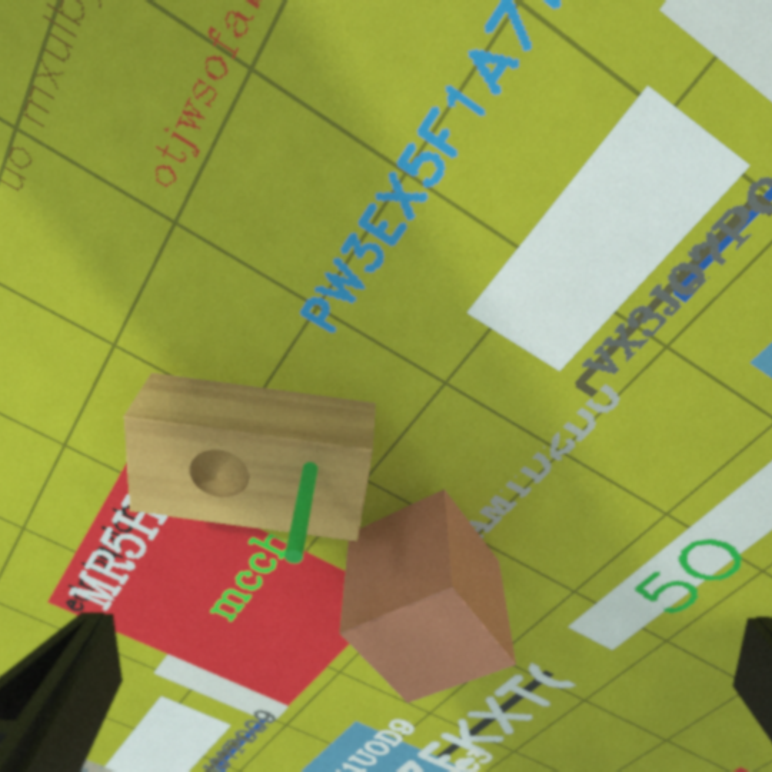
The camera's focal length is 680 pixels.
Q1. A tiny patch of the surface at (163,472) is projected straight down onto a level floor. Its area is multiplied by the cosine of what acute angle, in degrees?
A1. 0

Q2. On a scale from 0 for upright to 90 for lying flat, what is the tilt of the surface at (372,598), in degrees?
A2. 0

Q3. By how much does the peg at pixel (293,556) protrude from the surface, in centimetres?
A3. 3.1

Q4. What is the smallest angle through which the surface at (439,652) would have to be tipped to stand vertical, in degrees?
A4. 90

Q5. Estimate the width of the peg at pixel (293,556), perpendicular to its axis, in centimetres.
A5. 0.4

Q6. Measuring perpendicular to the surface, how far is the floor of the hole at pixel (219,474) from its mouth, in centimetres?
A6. 0.7

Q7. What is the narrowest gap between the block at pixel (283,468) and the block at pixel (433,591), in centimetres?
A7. 1.2

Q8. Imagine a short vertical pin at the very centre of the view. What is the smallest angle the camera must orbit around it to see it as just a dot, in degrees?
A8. 31

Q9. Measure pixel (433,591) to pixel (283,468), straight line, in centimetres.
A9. 4.9

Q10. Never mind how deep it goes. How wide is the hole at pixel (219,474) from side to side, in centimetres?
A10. 1.6

